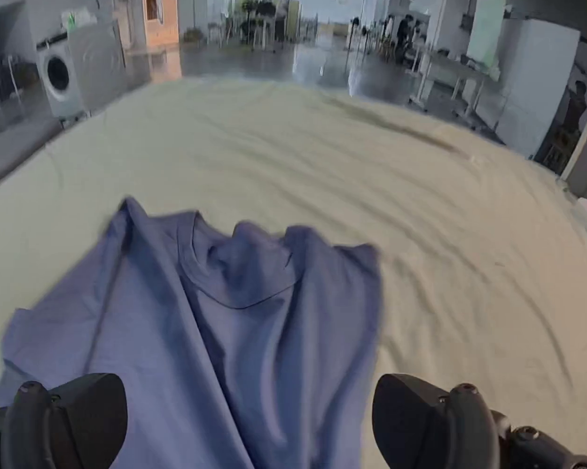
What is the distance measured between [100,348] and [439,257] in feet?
1.38

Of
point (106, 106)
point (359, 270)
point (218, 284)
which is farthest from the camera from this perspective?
point (106, 106)

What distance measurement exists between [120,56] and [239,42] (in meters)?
4.07

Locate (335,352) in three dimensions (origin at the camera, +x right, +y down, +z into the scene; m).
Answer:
(0.040, 0.103, 0.219)

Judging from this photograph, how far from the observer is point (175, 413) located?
165 mm

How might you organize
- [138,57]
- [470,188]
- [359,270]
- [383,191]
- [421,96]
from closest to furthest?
[359,270] < [383,191] < [470,188] < [421,96] < [138,57]

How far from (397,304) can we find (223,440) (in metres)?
0.22

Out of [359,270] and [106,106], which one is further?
[106,106]

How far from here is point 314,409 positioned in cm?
18.0

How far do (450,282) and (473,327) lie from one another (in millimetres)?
67

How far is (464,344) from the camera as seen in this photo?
0.25 meters

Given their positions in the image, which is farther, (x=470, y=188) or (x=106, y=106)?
(x=106, y=106)

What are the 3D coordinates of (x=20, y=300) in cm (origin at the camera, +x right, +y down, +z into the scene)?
(-32.4, 7.5, 19.6)

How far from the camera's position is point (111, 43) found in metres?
1.53

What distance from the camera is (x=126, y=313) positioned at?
0.22 meters

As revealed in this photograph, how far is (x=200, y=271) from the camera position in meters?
0.26

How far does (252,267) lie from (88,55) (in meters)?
2.40

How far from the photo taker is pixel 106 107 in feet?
2.17

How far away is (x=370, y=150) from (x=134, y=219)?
471 millimetres

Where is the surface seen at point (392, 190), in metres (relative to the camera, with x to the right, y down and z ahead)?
(0.172, -0.076, 0.443)

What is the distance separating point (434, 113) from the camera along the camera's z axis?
286.7cm

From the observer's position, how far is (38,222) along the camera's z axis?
0.29 meters

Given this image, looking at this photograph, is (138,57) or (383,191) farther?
(138,57)
